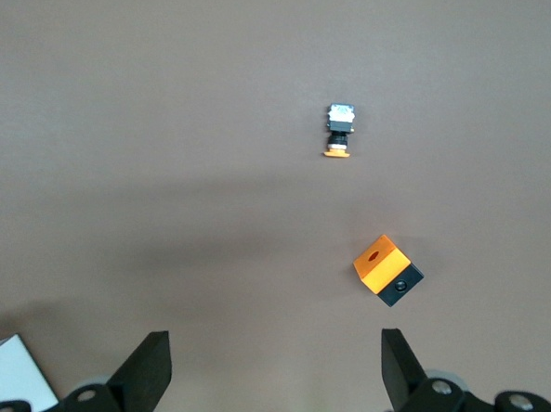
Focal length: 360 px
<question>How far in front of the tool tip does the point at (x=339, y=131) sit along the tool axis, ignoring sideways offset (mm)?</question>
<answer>387</answer>
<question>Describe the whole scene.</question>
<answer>A plain grey surface is seen from above, with a small dark, white and orange device towards the top and an orange and black block-shaped object below it and to the right. Two black gripper fingers reach in from the bottom edge. Part of a pale, flat-sided object shows in the bottom left corner.</answer>
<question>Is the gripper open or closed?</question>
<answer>It is open.</answer>
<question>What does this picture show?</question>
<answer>It shows a robot gripper's black fingers over a grey surface with two small objects that have orange parts and a pale object at the corner.</answer>
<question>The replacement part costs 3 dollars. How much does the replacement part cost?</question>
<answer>3 dollars</answer>
